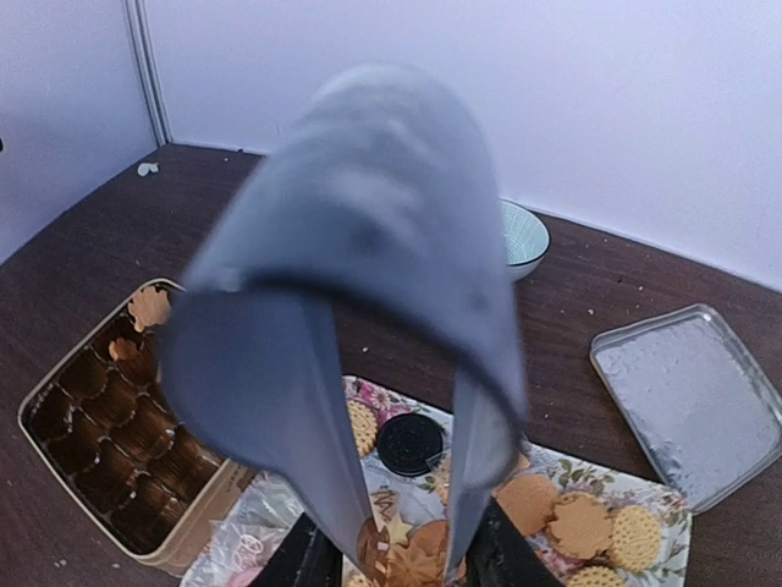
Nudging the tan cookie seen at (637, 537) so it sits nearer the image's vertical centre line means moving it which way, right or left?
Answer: left
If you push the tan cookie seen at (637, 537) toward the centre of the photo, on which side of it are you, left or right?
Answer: right
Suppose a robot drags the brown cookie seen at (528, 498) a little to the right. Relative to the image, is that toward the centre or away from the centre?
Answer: away from the centre
